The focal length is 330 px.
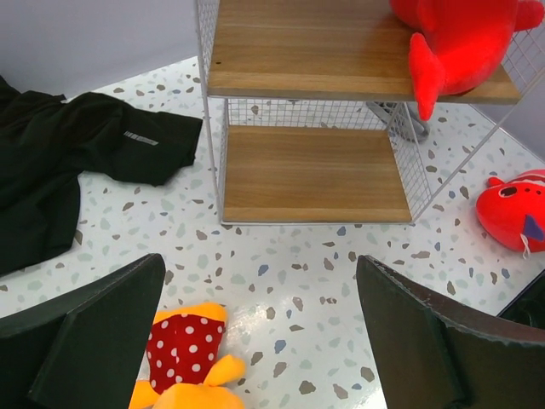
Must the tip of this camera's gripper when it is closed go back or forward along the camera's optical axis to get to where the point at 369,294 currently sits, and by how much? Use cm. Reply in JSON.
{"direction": "back", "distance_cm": 2.0}

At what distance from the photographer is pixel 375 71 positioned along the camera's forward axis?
31.3cm

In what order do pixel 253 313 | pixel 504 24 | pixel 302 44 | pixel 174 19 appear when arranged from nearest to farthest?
pixel 504 24 → pixel 302 44 → pixel 253 313 → pixel 174 19

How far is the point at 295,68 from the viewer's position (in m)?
0.31

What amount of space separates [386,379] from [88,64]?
2.308ft

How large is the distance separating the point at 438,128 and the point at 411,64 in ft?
1.40

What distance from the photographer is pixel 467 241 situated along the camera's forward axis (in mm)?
518

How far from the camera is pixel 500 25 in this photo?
10.73 inches

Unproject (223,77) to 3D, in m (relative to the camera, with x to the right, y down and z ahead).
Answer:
(-0.049, -0.117, 0.297)

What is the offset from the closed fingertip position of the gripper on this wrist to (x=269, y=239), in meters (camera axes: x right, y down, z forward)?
(-0.004, 0.023, 0.345)

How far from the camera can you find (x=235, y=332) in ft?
1.38

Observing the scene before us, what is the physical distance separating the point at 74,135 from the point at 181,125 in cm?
16.5

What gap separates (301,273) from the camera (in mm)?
470

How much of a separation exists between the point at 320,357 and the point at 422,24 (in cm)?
37.6

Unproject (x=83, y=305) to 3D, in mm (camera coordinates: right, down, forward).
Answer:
(-52, 26, 87)

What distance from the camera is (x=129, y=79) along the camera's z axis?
0.64m

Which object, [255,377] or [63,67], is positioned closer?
[255,377]

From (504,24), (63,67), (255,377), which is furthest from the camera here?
(63,67)

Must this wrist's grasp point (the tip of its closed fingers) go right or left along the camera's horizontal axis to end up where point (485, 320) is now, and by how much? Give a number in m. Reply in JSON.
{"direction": "right", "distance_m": 0.057}

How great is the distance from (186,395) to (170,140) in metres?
0.38

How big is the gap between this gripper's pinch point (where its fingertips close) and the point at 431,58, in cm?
22.4

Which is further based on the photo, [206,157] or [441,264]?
[206,157]

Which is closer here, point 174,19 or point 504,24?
point 504,24

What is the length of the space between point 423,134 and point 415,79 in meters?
0.39

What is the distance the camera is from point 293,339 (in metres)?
0.42

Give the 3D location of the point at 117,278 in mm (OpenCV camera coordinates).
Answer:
(-53, 23, 109)

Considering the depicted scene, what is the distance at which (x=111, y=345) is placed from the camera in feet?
0.33
